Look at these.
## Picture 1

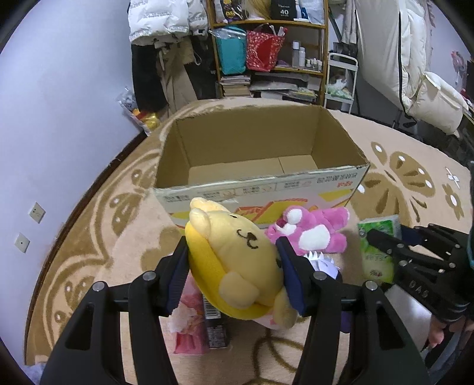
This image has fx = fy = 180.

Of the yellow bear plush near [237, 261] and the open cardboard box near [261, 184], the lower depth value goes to the yellow bear plush.
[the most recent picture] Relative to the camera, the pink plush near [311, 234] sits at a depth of two hundred three millimetres.
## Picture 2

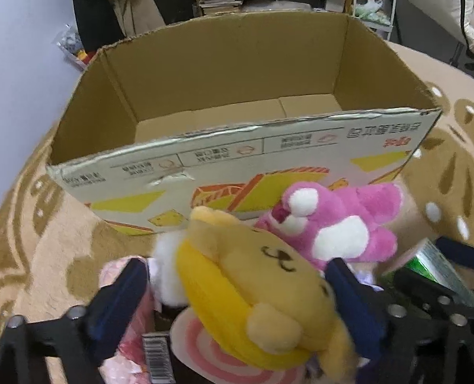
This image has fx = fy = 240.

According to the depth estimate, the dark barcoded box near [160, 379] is one hundred six millimetres from the camera.
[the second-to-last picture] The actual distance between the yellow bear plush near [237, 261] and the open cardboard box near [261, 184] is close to ninety-four millimetres.
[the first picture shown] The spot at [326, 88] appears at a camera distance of nine hundred nine millimetres.
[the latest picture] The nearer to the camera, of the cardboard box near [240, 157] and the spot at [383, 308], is the spot at [383, 308].
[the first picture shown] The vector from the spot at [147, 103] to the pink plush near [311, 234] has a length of one thousand one hundred fifty-seven millimetres.
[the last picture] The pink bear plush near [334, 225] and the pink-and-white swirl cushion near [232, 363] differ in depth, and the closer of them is the pink-and-white swirl cushion.
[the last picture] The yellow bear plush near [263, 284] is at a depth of eighty-eight millimetres.
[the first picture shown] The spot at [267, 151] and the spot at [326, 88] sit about nine hundred sixty-seven millimetres from each other.
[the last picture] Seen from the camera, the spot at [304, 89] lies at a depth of two hundred fifty-eight millimetres.
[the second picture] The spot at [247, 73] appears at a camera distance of two hundred thirty-two millimetres.
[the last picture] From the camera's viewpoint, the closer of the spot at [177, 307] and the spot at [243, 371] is the spot at [243, 371].
